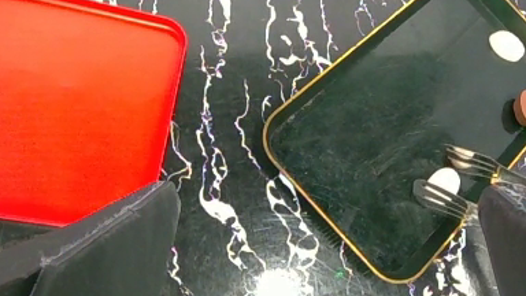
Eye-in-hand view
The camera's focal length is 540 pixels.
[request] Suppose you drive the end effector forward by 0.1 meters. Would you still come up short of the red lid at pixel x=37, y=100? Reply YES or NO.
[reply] YES
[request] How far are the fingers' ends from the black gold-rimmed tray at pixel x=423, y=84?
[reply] 0.39 meters
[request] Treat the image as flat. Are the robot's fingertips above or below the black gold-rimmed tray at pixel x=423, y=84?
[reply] below
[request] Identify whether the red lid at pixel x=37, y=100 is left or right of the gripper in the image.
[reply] left
